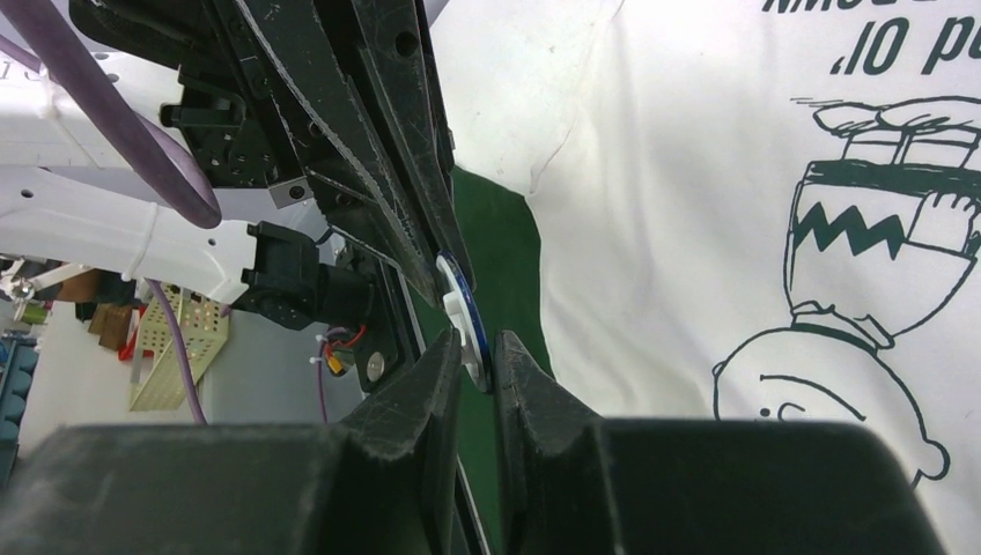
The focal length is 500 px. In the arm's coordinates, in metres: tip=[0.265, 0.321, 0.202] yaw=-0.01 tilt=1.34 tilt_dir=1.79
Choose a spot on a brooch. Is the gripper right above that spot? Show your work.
Brooch: at (461, 304)
Spot straight below the gripper: (722, 400)
Error right in the picture ≈ 0.003 m
Error up in the picture ≈ 0.008 m
Picture right, in the arm's axes = (cos(yaw), sin(yaw)) = (cos(-0.01), sin(-0.01)) = (1.000, -0.010)
Picture up, in the arm's axes = (-sin(yaw), cos(yaw)) = (0.010, 1.000)
Move = error right · picture right + error up · picture up = 0.003 · (1.000, -0.010) + 0.008 · (0.010, 1.000) = (0.003, 0.008) m
Target = tip + move = (0.265, 0.321) + (0.003, 0.008) = (0.268, 0.329) m
Length of the move = √(0.003² + 0.008²) = 0.009 m
Lined up (within 0.02 m)? 0.009 < 0.02, so yes
